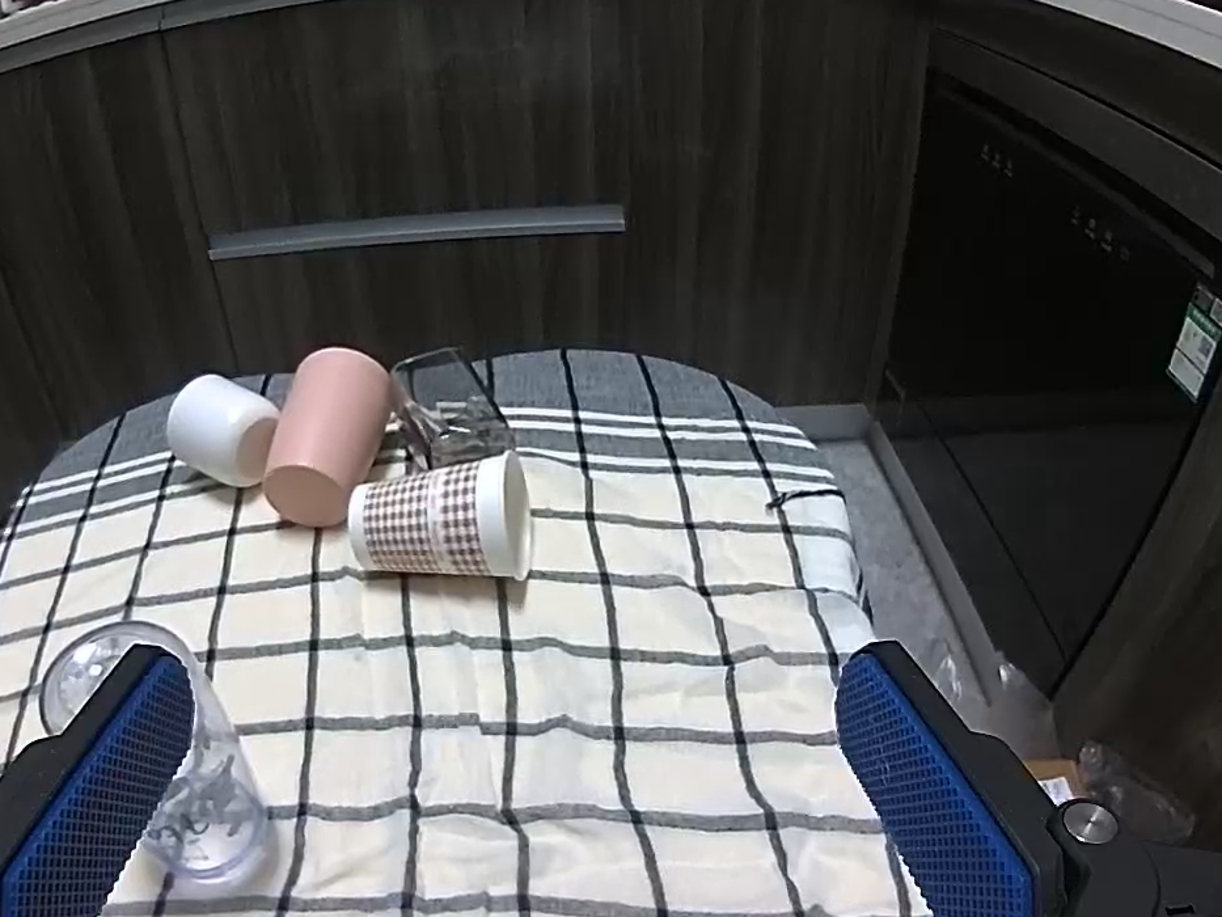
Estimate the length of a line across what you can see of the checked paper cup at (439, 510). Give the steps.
Real size: about 5.7 cm
Endpoints: (439, 469), (439, 573)
Apparent size = 573 - 469 = 104 px
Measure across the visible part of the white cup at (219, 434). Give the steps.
Real size: about 6.3 cm
Endpoints: (202, 472), (242, 388)
Apparent size = sqrt((242 - 202)^2 + (472 - 388)^2) = 93 px
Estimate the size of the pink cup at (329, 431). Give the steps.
Real size: about 12.1 cm
Endpoints: (302, 524), (353, 351)
Apparent size = sqrt((353 - 302)^2 + (524 - 351)^2) = 180 px
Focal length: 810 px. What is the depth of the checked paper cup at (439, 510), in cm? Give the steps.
Distance from the camera = focal length * real size / apparent size = 810 * 5.7 / 104 = 44.4 cm
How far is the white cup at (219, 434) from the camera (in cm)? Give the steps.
Distance from the camera = focal length * real size / apparent size = 810 * 6.3 / 93 = 54.9 cm
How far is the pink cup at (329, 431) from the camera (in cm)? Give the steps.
Distance from the camera = focal length * real size / apparent size = 810 * 12.1 / 180 = 54.5 cm
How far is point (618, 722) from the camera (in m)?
0.375
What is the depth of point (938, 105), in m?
0.860
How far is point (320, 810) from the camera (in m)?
0.342
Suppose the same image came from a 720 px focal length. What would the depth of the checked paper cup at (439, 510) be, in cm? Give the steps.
Distance from the camera = focal length * real size / apparent size = 720 * 5.7 / 104 = 39.5 cm
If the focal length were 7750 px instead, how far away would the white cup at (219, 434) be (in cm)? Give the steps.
Distance from the camera = focal length * real size / apparent size = 7750 * 6.3 / 93 = 525.0 cm
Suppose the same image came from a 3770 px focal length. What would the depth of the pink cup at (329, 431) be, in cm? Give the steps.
Distance from the camera = focal length * real size / apparent size = 3770 * 12.1 / 180 = 253.4 cm
